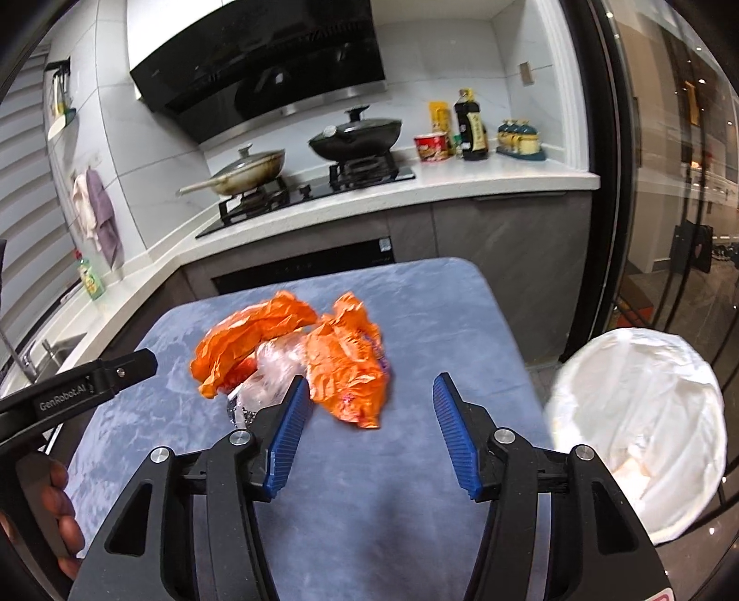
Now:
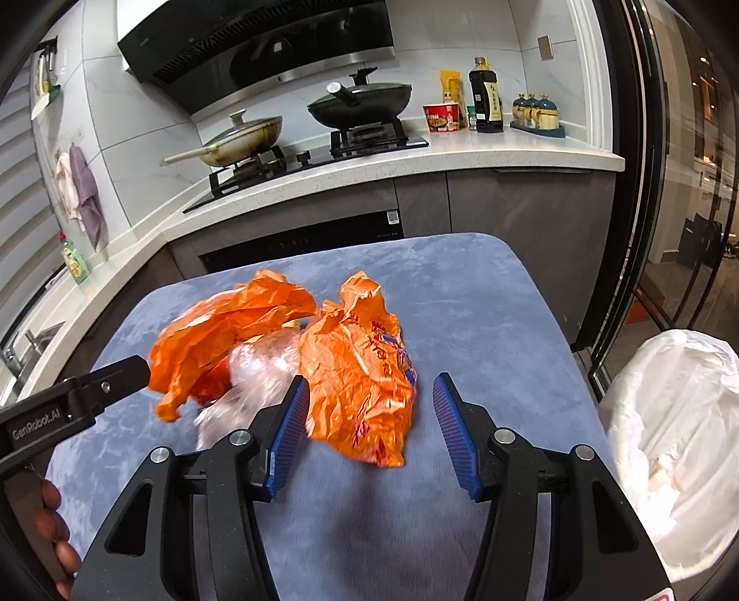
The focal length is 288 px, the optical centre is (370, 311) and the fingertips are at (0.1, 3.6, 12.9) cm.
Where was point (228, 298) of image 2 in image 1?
[257, 309]
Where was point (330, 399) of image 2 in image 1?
[326, 375]
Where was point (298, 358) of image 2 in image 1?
[304, 351]
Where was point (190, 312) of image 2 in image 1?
[228, 319]
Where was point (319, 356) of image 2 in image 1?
[319, 348]
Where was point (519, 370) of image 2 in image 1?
[470, 362]
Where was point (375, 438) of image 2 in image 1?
[357, 406]
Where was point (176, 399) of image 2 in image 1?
[216, 380]
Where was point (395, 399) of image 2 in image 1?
[369, 374]
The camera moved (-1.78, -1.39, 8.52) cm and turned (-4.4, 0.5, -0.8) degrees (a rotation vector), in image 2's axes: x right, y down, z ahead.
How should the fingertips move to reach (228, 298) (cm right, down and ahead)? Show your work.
Match in image 1: (257, 309)
Lens distortion: too large to triangulate
Estimated depth: about 16.1 cm
Right of the camera: about -8.7 cm
Down from the camera: about -0.8 cm
From the fingertips = (right, down, depth) - fingertips = (-8.7, -0.8, 16.1) - (0.1, 3.6, 12.9) = (-8.8, -4.4, 3.2) cm
Between the fingers? no
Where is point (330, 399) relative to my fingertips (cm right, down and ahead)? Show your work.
Match in image 1: (326, 375)
Lens distortion: small
Without the rotation = (326, 375) rotated by (4.4, -0.5, 0.8) degrees = (323, 352)
Parallax in y = 352 - 399 = -47 px
Pixels from centre = 352 - 311 = 41 px
Depth = (focal length * move down - pixels from centre * move ahead) / parallax = (288 * (-1.39) - 41 * 8.52) / (-47) = (-400.32 - 349.32) / (-47) = -749.64 / (-47) = 15.9 cm
Right of the camera: about -2.3 cm
Down from the camera: about 5.1 cm
From the fingertips = (right, down, depth) - fingertips = (-2.3, 5.1, 15.9) - (0.1, 3.6, 12.9) = (-2.4, 1.5, 3.0) cm
Between the fingers? no
